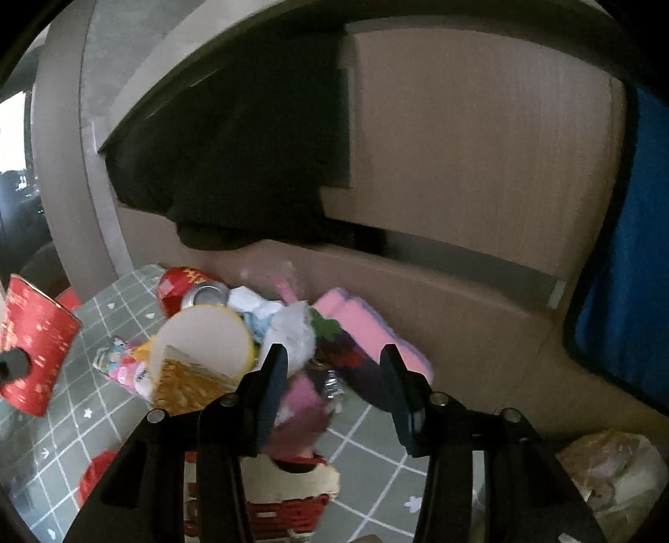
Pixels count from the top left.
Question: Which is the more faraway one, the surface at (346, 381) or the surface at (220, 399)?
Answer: The surface at (346, 381)

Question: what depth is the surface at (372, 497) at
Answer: 5 inches

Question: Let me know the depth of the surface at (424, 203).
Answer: 5 inches

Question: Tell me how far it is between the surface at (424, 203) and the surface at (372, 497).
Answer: 8 inches

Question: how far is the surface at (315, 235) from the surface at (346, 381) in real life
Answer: 5 inches

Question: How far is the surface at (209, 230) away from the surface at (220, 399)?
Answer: 9 inches

